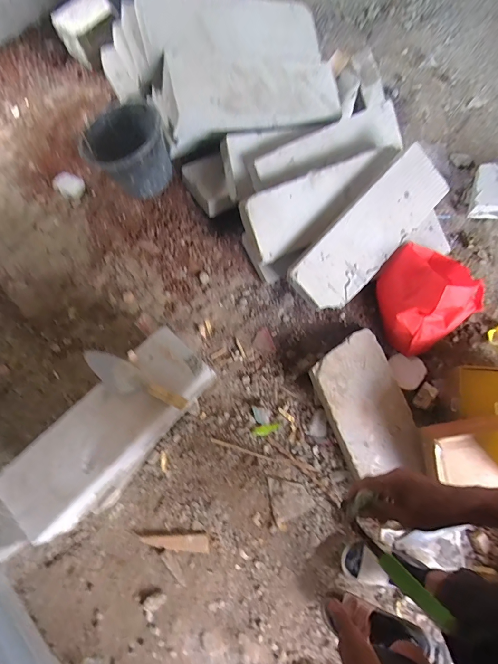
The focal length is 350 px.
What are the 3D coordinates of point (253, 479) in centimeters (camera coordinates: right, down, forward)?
(1.4, 46.4, 109.2)

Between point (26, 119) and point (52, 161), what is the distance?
32.4 cm

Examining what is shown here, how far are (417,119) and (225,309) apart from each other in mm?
1306

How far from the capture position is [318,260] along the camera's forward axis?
105.2cm

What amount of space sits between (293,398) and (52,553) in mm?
841

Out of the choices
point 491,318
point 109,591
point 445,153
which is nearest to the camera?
point 109,591

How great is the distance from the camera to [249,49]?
1086mm

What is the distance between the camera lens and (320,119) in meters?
1.173

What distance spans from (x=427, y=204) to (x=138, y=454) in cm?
120.6

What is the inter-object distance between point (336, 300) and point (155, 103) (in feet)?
3.053

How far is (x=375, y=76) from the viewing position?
1.407m

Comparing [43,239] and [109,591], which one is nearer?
[109,591]

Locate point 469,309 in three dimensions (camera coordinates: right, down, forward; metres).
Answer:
(0.687, -0.070, 1.084)

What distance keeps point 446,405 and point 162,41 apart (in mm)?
1413

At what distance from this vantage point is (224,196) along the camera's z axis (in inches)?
47.16

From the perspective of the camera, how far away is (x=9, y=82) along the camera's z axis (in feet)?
5.227

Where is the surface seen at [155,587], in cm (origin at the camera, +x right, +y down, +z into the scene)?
(-26.4, 72.5, 98.6)

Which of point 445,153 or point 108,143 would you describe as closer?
point 108,143

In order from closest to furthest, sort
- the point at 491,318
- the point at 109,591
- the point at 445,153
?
the point at 109,591 → the point at 491,318 → the point at 445,153

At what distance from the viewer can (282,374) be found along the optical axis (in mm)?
1197

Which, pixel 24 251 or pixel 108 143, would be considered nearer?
pixel 108 143

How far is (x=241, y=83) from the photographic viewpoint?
1.092 m

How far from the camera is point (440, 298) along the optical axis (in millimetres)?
1012
